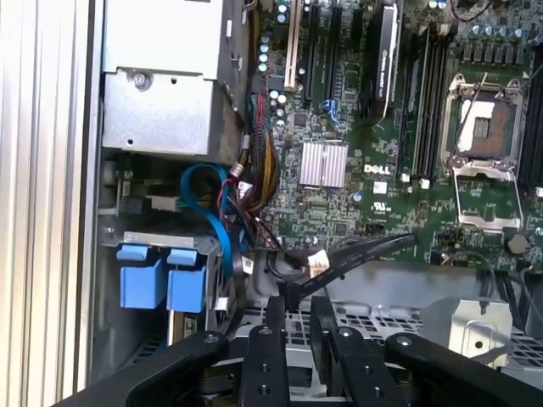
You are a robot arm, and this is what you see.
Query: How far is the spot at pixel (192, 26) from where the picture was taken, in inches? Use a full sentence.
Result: Along the camera's viewing axis, the spot at pixel (192, 26) is 7.4in out.
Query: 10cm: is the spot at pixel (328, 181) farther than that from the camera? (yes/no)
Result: yes
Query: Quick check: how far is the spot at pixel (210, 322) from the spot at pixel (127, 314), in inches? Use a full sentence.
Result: The distance from the spot at pixel (210, 322) to the spot at pixel (127, 314) is 2.9in.
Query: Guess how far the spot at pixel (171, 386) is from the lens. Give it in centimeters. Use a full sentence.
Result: The spot at pixel (171, 386) appears at a camera distance of 9.2cm.
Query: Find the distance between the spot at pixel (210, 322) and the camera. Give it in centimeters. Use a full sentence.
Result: From the viewpoint of this photo, the spot at pixel (210, 322) is 23.8cm away.
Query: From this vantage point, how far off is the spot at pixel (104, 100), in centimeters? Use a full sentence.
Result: The spot at pixel (104, 100) has a depth from the camera of 19.1cm.
